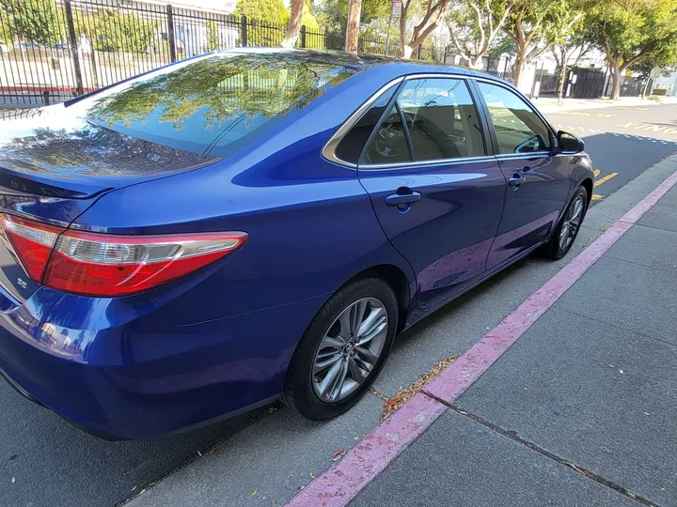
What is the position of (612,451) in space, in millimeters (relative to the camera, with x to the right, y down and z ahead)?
(1307, 944, 2395)

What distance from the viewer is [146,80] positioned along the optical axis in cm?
293

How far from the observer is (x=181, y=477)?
6.88 feet

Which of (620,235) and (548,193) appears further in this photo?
(620,235)

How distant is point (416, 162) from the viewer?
2590 millimetres

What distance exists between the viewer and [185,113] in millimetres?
2357

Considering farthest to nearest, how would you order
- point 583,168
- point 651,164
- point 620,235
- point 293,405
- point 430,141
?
point 651,164
point 620,235
point 583,168
point 430,141
point 293,405

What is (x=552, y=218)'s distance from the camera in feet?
14.0

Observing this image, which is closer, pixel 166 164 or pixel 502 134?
pixel 166 164

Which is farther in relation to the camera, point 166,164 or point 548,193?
point 548,193

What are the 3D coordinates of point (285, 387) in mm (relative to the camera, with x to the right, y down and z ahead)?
(-230, 579, 2170)

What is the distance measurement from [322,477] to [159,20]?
1491 cm

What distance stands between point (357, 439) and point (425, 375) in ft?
2.34

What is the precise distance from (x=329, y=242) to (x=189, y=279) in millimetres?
612

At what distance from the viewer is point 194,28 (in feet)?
48.5

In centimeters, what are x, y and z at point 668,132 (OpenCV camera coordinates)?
(1238, -454, 1886)

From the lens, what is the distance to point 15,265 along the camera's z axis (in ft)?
5.68

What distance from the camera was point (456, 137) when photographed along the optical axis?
3012 mm

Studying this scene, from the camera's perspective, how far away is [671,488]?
2.19m

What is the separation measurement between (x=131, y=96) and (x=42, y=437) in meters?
1.74

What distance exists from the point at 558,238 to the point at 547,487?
9.71ft

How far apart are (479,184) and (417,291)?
78 centimetres

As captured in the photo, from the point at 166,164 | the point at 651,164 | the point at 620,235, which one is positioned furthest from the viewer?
the point at 651,164
